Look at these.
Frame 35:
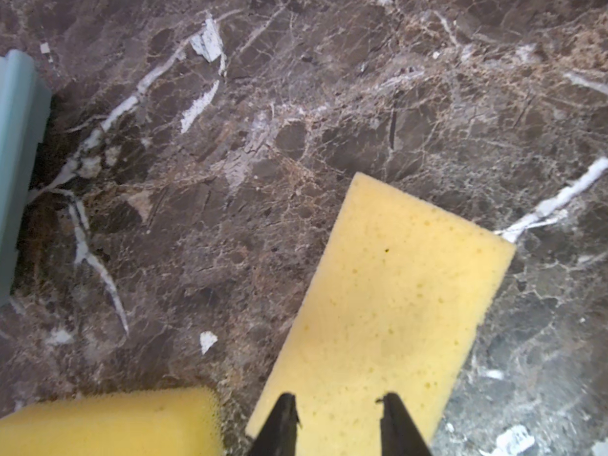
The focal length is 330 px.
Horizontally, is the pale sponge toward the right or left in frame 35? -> right
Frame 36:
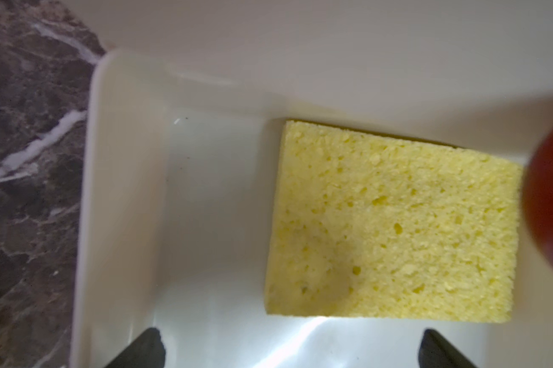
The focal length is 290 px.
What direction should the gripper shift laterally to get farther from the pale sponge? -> left
